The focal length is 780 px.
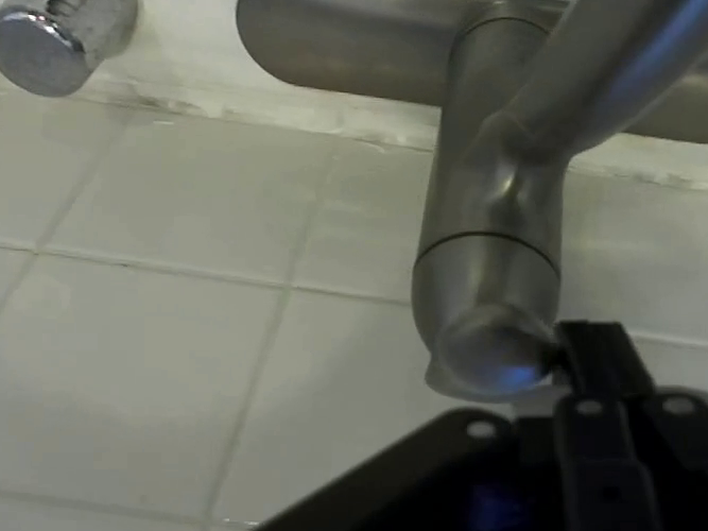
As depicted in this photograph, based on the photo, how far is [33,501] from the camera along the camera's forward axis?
28.3cm

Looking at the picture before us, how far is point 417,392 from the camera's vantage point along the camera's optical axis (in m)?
0.311

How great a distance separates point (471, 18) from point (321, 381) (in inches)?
7.02

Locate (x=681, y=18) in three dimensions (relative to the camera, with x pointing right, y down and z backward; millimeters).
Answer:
(66, -50, -150)

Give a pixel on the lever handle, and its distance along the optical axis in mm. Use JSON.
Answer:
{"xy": [497, 355], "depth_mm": 232}

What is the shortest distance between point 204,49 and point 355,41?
0.268ft

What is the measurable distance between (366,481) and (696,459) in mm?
47

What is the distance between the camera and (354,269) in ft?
1.178

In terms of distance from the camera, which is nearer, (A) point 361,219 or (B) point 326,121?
(A) point 361,219

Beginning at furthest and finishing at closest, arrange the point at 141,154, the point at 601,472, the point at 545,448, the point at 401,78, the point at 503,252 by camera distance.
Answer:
the point at 141,154
the point at 401,78
the point at 503,252
the point at 545,448
the point at 601,472

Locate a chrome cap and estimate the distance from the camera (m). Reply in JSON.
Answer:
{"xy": [63, 19], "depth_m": 0.349}

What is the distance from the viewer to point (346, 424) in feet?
0.989

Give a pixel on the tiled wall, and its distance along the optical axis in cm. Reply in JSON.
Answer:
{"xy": [122, 371], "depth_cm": 32.1}

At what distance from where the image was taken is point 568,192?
400 mm

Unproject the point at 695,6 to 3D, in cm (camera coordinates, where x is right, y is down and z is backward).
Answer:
(6.7, -5.1, -14.7)

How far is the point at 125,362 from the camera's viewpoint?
323 mm

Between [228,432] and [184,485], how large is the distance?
25 mm

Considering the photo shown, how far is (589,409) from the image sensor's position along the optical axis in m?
0.122

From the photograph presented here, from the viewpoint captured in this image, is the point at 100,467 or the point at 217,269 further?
the point at 217,269

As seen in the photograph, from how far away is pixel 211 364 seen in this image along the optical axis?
0.323m
